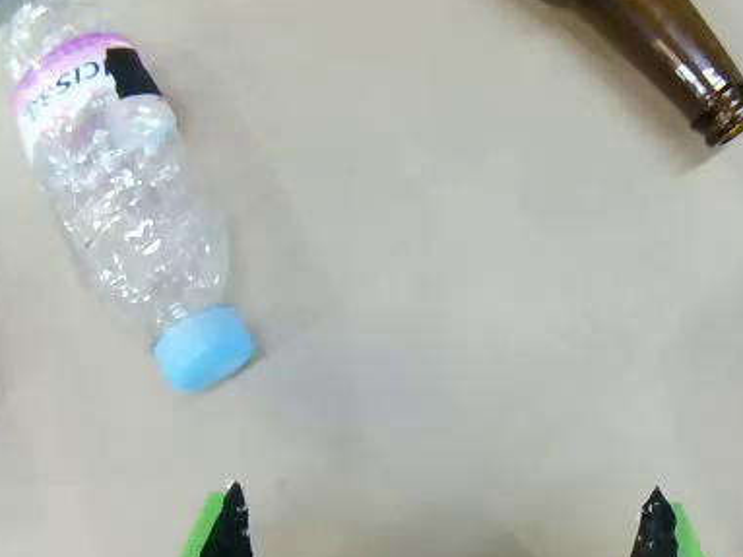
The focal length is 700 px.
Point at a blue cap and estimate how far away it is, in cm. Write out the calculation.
Location: (204, 348)
Endpoints: (164, 372), (243, 324)
Size in the image = sqrt((243 - 164)^2 + (372 - 324)^2) = 92 px
Physical size: about 3.2 cm
Distance = focal length * physical size / size in the image = 700 * 3.2 / 92 = 24.3 cm
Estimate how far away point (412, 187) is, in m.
0.25
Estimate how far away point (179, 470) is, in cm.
25.6
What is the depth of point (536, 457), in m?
0.24
